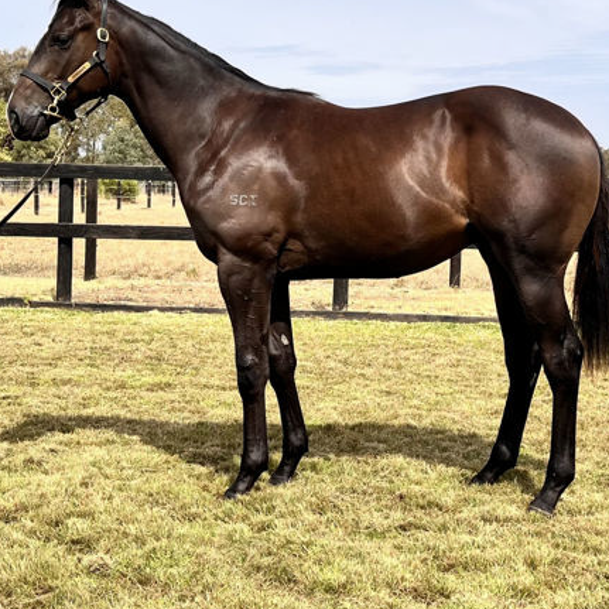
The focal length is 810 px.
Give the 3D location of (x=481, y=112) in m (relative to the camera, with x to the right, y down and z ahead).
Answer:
(0.87, -0.95, 3.89)

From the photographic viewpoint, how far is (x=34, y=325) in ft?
29.8

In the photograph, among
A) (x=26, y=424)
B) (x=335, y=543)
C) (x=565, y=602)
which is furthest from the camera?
(x=26, y=424)

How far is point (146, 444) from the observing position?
502 cm

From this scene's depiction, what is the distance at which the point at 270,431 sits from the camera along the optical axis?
17.8 feet

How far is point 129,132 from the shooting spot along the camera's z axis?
60097 mm

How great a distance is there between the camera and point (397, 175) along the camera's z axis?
13.0ft

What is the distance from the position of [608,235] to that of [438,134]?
1.07 meters

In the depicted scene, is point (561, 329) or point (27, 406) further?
point (27, 406)

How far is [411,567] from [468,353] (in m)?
4.89

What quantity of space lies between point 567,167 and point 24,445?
11.4ft

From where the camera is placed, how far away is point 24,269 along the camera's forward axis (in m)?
15.3

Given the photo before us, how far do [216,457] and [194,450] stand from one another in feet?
0.59

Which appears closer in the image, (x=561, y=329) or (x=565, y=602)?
(x=565, y=602)

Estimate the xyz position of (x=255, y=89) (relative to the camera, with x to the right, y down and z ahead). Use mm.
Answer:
(-274, -1190, 4437)

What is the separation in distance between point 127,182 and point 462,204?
3347cm

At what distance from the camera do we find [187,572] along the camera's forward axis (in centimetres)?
323

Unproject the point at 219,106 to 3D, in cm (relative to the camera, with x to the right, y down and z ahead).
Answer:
(-46, -107, 436)

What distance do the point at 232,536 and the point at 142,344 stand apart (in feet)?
16.1

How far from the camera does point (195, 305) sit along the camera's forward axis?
10.5m

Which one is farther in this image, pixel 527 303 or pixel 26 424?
pixel 26 424

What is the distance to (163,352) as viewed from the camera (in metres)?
7.92

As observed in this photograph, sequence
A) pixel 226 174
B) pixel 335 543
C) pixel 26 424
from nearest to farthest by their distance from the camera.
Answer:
pixel 335 543 < pixel 226 174 < pixel 26 424
